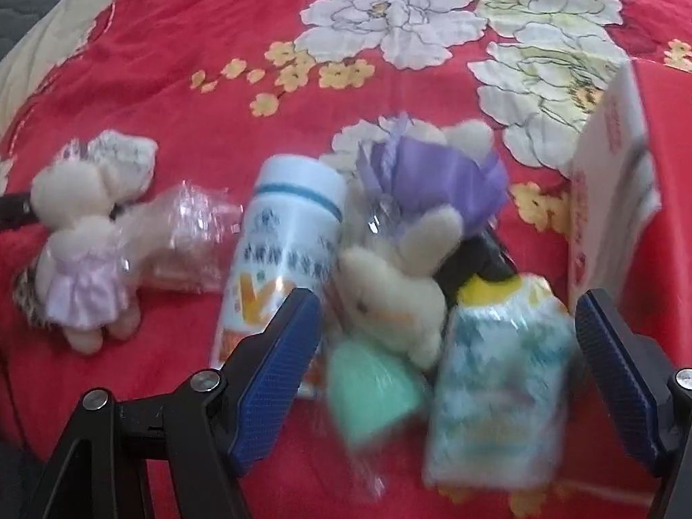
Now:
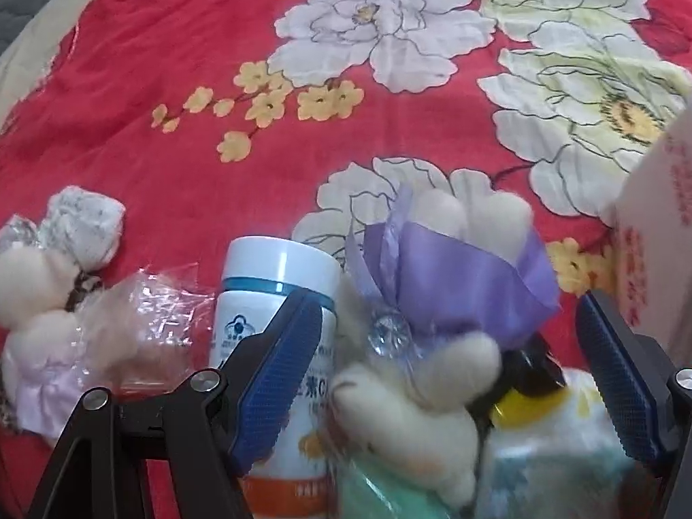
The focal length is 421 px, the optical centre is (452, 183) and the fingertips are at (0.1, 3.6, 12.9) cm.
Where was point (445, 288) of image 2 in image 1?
[426, 174]
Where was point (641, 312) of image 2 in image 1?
[583, 233]
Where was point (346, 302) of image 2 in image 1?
[353, 201]
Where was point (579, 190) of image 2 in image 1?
[543, 148]
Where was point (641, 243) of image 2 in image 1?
[585, 180]
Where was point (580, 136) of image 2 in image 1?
[547, 108]
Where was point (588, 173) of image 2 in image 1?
[551, 135]
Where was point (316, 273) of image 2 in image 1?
[331, 184]
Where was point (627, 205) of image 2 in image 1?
[578, 156]
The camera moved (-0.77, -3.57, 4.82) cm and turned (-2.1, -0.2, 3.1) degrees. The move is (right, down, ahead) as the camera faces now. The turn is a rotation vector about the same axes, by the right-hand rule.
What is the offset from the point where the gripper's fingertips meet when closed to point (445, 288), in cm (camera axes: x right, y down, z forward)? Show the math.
Same point in image 1: (426, 174)
Lens distortion: small
Corrected for the turn = (426, 174) rotated by (2.1, 0.2, -3.1) degrees = (427, 160)
Parallax in y = 160 − 288 = -128 px
Pixels from centre = 160 − 183 = -23 px
Depth = (focal length × move down − pixels from centre × move ahead) / parallax = (421 × (-3.57) − (-23) × 4.82) / (-128) = (-1502.97 − (-110.86)) / (-128) = -1392.11 / (-128) = 10.9 cm
Right of the camera = (x − centre x) × depth / focal length = (445 − 452) × 10.9 / 421 = -0.2 cm
Down from the camera = (y − centre y) × depth / focal length = (288 − 183) × 10.9 / 421 = 2.7 cm
Offset = (right, down, depth) − fingertips = (-0.2, 2.7, 10.9) − (0.1, 3.6, 12.9) = (-0.3, -0.9, -2.0) cm
Is that point where the fingertips would close? maybe
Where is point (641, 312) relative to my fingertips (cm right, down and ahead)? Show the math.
Same point in image 1: (583, 233)
Lens distortion: too large to triangulate
Depth ≈ 14.0 cm
Right of the camera ≈ 7.1 cm
Down from the camera ≈ 4.8 cm
Offset = (right, down, depth) − fingertips = (7.1, 4.8, 14.0) − (0.1, 3.6, 12.9) = (7.0, 1.2, 1.1) cm
Is that point where the fingertips would close? no
